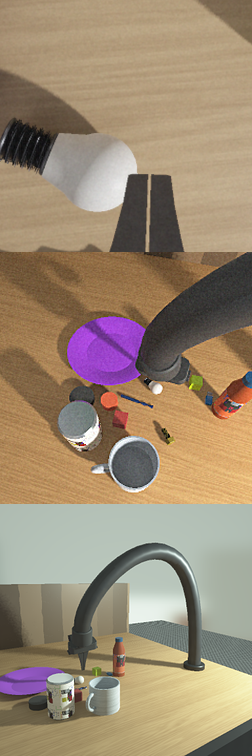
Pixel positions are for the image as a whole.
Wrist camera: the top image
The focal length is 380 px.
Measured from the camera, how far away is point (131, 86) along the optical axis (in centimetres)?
15.0

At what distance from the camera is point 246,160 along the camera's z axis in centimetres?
15.9

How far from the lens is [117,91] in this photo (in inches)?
5.93

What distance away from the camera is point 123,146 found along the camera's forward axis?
5.37 inches

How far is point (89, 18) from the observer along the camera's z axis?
0.145 meters

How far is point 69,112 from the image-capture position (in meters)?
0.151

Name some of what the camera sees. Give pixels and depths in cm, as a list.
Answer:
- bulb (71,163): 13.0 cm

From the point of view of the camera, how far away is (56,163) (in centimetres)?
13.0
